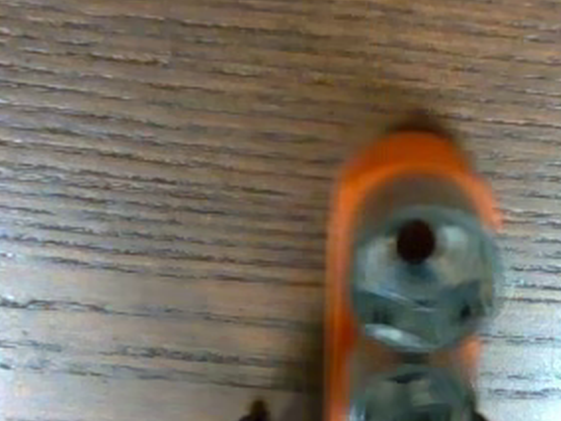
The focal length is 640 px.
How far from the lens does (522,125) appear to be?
74mm

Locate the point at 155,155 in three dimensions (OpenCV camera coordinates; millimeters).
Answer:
(-15, -7, 82)

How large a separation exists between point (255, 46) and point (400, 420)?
0.150ft

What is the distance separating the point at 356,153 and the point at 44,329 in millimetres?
51

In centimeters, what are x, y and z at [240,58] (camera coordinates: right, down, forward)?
(-0.4, -1.8, 7.6)

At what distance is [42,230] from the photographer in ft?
0.288

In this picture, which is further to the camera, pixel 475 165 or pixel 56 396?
pixel 56 396

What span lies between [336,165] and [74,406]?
5.5 cm

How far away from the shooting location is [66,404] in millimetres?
99

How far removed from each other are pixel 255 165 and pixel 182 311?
2.4 centimetres

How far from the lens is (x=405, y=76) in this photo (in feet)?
0.242

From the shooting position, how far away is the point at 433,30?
72mm

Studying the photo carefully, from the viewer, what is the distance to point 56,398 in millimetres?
99

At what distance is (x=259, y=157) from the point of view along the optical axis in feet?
0.263

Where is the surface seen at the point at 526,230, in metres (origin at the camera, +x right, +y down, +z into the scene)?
(0.032, 0.003, 0.079)

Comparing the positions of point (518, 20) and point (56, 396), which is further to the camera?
point (56, 396)

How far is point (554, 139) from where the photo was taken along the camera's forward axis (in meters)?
0.075

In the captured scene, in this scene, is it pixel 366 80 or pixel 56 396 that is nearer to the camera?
pixel 366 80

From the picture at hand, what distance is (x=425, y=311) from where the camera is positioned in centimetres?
6.7

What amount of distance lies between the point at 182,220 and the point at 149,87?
0.017 m

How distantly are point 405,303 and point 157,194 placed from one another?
0.115 ft
